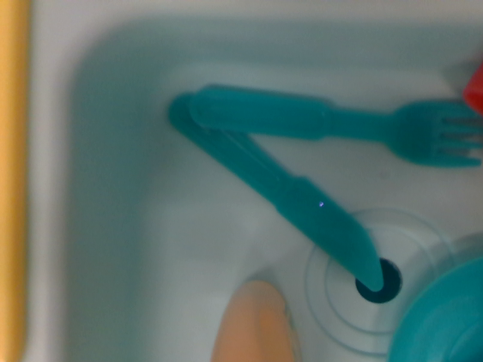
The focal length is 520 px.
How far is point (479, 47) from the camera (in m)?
0.161
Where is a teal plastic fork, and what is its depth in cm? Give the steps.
Location: (427, 133)
Edge pixels: (193, 117), (477, 136)
Apparent size = √((477 − 193)² + (136 − 117)²) = 285 px
Real size ≈ 10.6 cm
Depth = focal length × real size ÷ apparent size = 520 × 10.6 ÷ 285 = 19.3 cm
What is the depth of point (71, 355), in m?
0.154
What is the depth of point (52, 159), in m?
0.142
